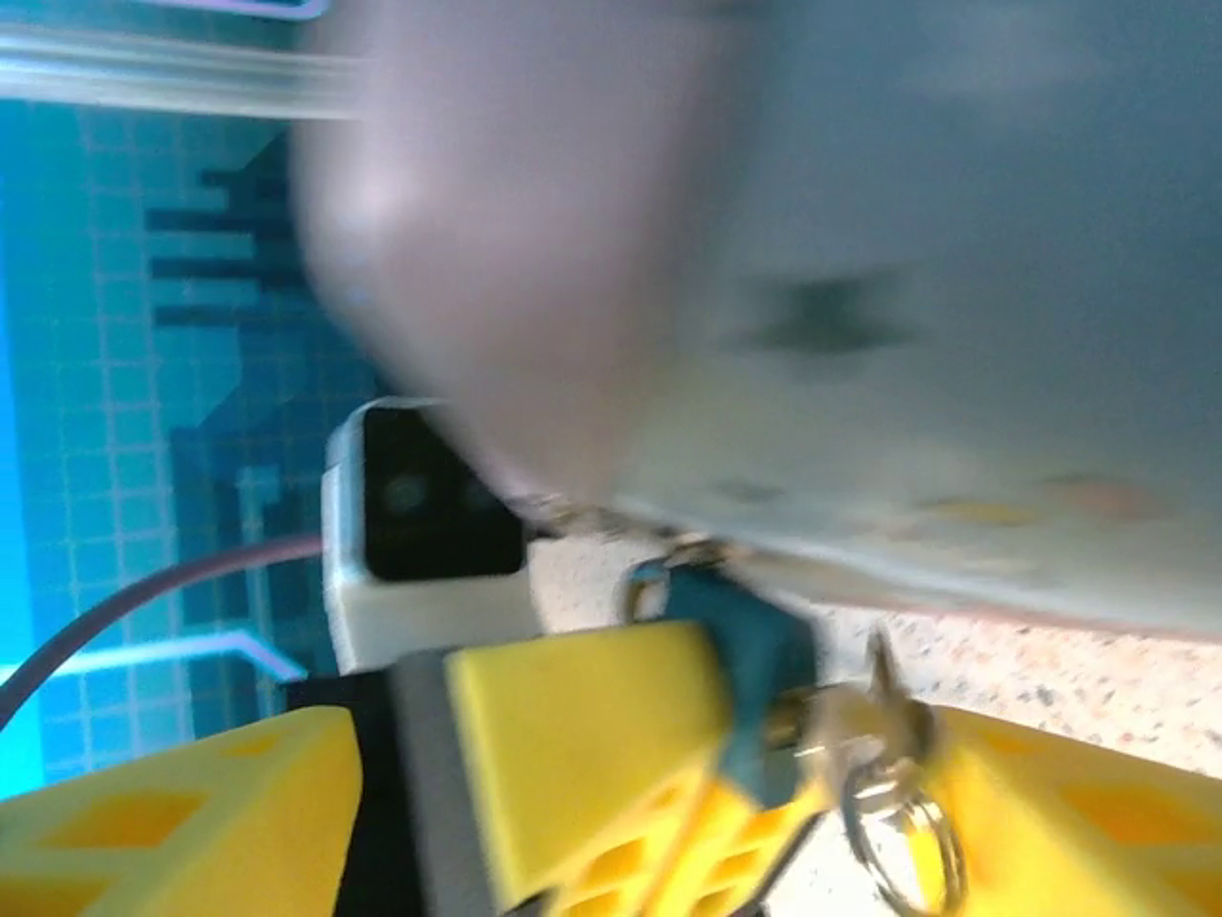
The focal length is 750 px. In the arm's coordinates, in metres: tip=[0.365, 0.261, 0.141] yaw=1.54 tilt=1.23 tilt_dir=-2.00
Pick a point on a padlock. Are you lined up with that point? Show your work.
Padlock: pixel (737, 660)
Where the gripper would land, going straight down: (627, 743)
Offset right in the picture: about 0.005 m
Offset up in the picture: about 0.010 m
Picture right, in the arm's axes = (cos(yaw), sin(yaw)) = (cos(1.54), sin(1.54)) = (0.031, 1.000)
Picture up, in the arm's axes = (-sin(yaw), cos(yaw)) = (-1.000, 0.031)
Move = offset right * picture right + offset up * picture up = 0.005 * (0.031, 1.000) + 0.010 * (-1.000, 0.031) = (-0.010, 0.005) m
Target = tip + move = (0.365, 0.261) + (-0.010, 0.005) = (0.355, 0.266) m
Distance to move = sqrt((-0.010)^2 + 0.005^2) = 0.011 m
Lined up (within 0.02 m)? 0.011 < 0.02, so yes
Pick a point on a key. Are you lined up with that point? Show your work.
Key: pixel (863, 721)
Where the gripper would land, going straight down: (627, 743)
Offset right in the picture: about 0.018 m
Offset up in the picture: about 0.007 m
Picture right, in the arm's axes = (cos(yaw), sin(yaw)) = (cos(1.54), sin(1.54)) = (0.031, 1.000)
Picture up, in the arm's axes = (-sin(yaw), cos(yaw)) = (-1.000, 0.031)
Move = offset right * picture right + offset up * picture up = 0.018 * (0.031, 1.000) + 0.007 * (-1.000, 0.031) = (-0.006, 0.018) m
Target = tip + move = (0.365, 0.261) + (-0.006, 0.018) = (0.359, 0.279) m
Distance to move = sqrt((-0.006)^2 + 0.018^2) = 0.019 m
Lined up (within 0.02 m)? 0.019 < 0.02, so yes
